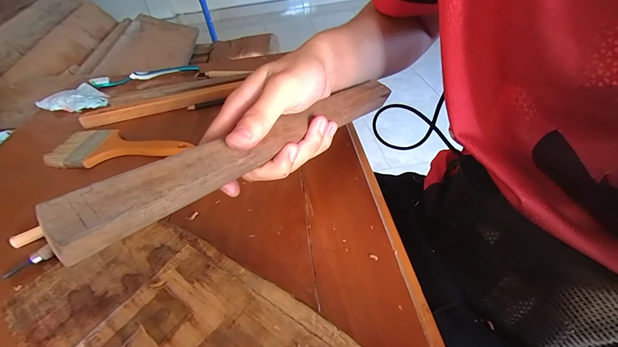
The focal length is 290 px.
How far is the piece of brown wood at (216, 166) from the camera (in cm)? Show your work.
Edges: (47, 243), (376, 80)
Physical span: about 29.3 cm
Apparent span = sqrt((376 - 47)^2 + (243 - 80)^2) = 367 px
Distance from the camera = focal length * physical span / apparent span = 290 * 29.3 / 367 = 23.2 cm
